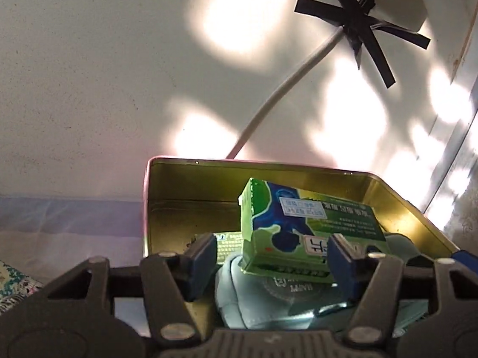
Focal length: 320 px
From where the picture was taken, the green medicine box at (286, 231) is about 0.237 m away.
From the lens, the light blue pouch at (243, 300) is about 0.207 m away.
